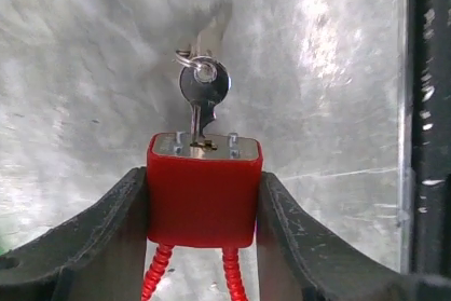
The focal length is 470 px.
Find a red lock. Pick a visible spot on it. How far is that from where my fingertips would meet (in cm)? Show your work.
Where the fingertips would meet: at (207, 181), depth: about 14.9 cm
Red lock: at (203, 175), depth: about 12.9 cm
Ahead = object depth - fingertip depth = 12.9 - 14.9 = -2.0 cm
Right of the fingertips: about 0.0 cm
Down from the fingertips: about -0.4 cm
Total distance = sqrt(ahead^2 + right^2 + down^2) = sqrt((-2.0)^2 + 0.0^2 + (-0.4)^2) = 2.0 cm
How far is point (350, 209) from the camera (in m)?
0.194
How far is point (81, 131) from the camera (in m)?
0.169
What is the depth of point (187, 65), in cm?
13.5
